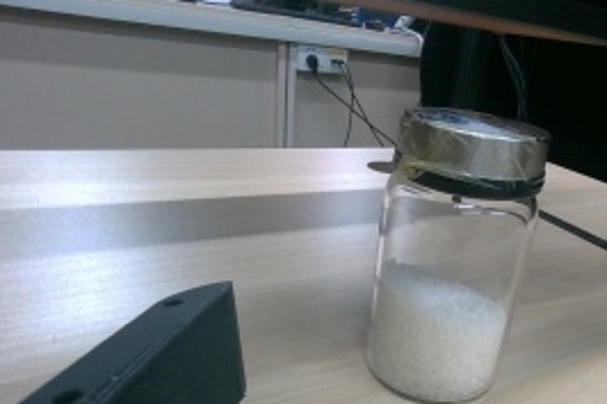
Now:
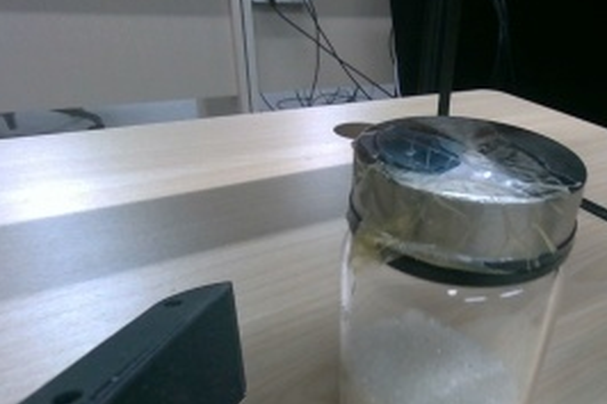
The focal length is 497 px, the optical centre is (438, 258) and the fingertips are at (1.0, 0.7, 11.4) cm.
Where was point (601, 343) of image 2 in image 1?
[578, 320]
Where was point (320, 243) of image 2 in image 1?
[342, 238]
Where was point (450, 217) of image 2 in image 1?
[460, 145]
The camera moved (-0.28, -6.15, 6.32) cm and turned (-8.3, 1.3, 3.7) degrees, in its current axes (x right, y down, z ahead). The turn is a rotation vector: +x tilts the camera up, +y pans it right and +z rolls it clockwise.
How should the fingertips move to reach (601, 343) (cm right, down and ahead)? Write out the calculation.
Same point in image 1: (578, 320)
Lens distortion: small
Without the rotation = (578, 320) rotated by (8.3, -1.3, -3.7) degrees = (566, 239)
Shift in y = 239 - 343 = -104 px
Pixels from centre = 239 - 258 = -19 px
Depth = (focal length * move down - pixels from centre * move ahead) / shift = (497 * (-6.15) - (-19) * 6.32) / (-104) = (-3056.55 - (-120.08)) / (-104) = -2936.47 / (-104) = 28.2 cm
Right of the camera = (x - centre x) * depth / focal length = (601 - 438) * 28.2 / 497 = 9.2 cm
Down from the camera = (y - centre y) * depth / focal length = (343 - 258) * 28.2 / 497 = 4.8 cm
Offset = (right, down, depth) - fingertips = (9.2, 4.8, 28.2) - (1.0, 0.7, 11.4) = (8.2, 4.1, 16.8) cm
Between the fingers? no
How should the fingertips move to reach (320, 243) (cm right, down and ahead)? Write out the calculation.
Same point in image 1: (342, 238)
Lens distortion: small
Without the rotation = (342, 238) rotated by (8.3, -1.3, -3.7) degrees = (325, 172)
Shift in y = 172 - 243 = -71 px
Pixels from centre = 172 - 258 = -86 px
Depth = (focal length * move down - pixels from centre * move ahead) / shift = (497 * (-6.15) - (-86) * 6.32) / (-71) = (-3056.55 - (-543.52)) / (-71) = -2513.03 / (-71) = 35.4 cm
Right of the camera = (x - centre x) * depth / focal length = (320 - 438) * 35.4 / 497 = -8.4 cm
Down from the camera = (y - centre y) * depth / focal length = (243 - 258) * 35.4 / 497 = -1.1 cm
Offset = (right, down, depth) - fingertips = (-8.4, -1.1, 35.4) - (1.0, 0.7, 11.4) = (-9.4, -1.8, 24.0) cm
Between the fingers? no
